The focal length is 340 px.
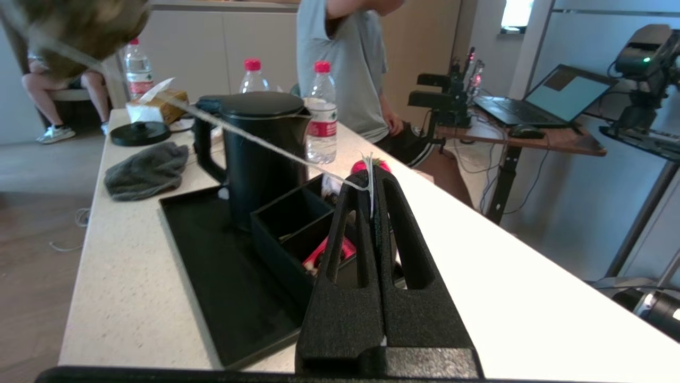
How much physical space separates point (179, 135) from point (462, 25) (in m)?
2.933

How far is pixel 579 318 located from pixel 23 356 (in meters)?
1.772

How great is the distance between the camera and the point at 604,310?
40.8 cm

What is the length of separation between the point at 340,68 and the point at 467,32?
2.562 metres

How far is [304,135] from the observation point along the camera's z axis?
1.660 ft

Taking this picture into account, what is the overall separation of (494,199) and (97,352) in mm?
1404

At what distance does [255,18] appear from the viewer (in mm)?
2066

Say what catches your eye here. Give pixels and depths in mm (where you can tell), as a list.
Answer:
- person (345, 69): 1083 mm
- thin string (255, 138)
- tea bag (79, 24)

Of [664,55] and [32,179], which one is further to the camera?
[32,179]

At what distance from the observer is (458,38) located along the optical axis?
3074 mm

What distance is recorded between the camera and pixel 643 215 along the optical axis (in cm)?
125.7

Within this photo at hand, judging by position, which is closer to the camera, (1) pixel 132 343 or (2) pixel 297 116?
(1) pixel 132 343

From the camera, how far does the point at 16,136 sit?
2.946 m

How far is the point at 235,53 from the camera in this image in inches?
82.48

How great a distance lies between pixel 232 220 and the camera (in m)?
0.555

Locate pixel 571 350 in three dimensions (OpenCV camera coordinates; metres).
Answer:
(0.245, 0.168, 0.360)

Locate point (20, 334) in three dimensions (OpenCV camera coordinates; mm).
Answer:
(-1275, 571, 1359)

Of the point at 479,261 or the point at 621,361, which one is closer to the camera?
the point at 621,361
